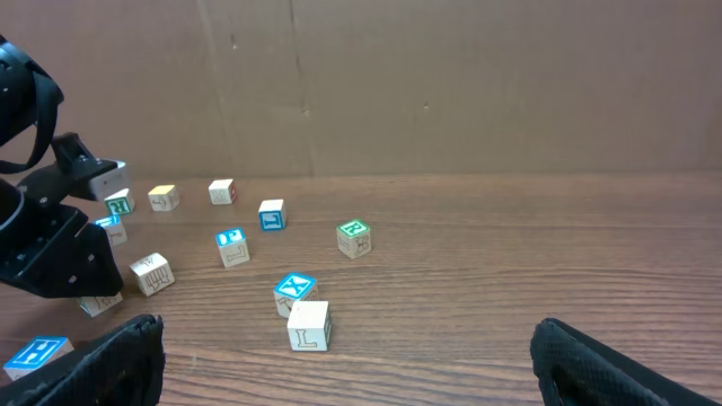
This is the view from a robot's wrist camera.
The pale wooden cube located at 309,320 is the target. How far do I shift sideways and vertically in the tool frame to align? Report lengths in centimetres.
left: 4.0, then down: 14.2
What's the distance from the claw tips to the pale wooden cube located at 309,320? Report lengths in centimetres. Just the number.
21.8
